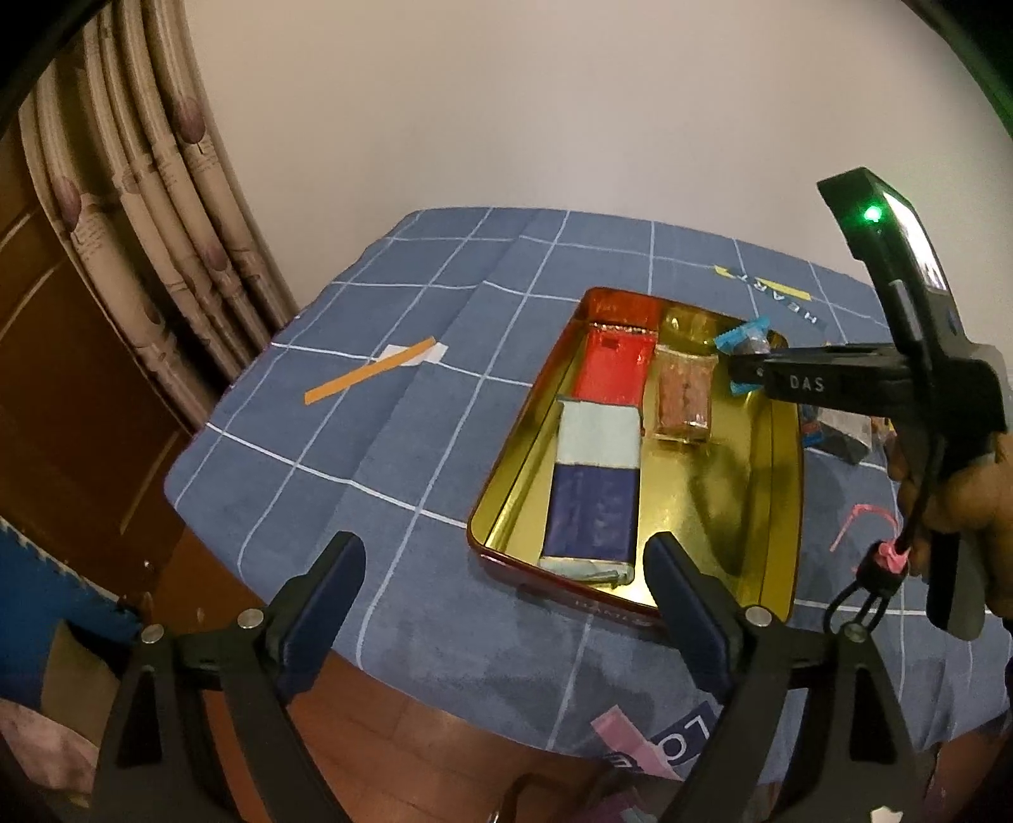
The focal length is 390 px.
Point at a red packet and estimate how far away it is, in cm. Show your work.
Position in the image: (617, 355)
Edges: (584, 358), (647, 373)
Apparent size = √((647 - 584)² + (373 - 358)²) = 65 px
True size ≈ 5.1 cm
Depth = focal length × true size / apparent size = 390 × 5.1 / 65 = 30.6 cm
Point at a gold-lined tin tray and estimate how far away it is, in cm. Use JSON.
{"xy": [726, 496], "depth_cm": 23.3}
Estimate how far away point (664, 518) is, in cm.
23.1
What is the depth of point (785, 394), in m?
0.139
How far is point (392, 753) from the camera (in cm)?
54.9
